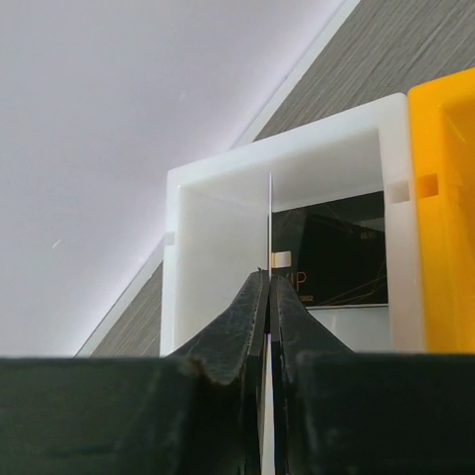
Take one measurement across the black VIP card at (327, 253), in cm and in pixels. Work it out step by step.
Actual size ≈ 5.3 cm
Edges: (326, 202), (330, 306)
Size in pixels = √((330 - 326)² + (306 - 202)²) = 104 px
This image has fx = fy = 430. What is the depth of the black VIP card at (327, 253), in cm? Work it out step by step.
Distance = focal length · actual size / size in pixels = 430 · 5.3 / 104 = 21.9 cm
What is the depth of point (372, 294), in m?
0.204
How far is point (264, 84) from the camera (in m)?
0.284
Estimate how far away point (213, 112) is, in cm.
28.0
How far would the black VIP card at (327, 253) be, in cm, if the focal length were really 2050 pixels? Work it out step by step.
Distance = focal length · actual size / size in pixels = 2050 · 5.3 / 104 = 104.5 cm
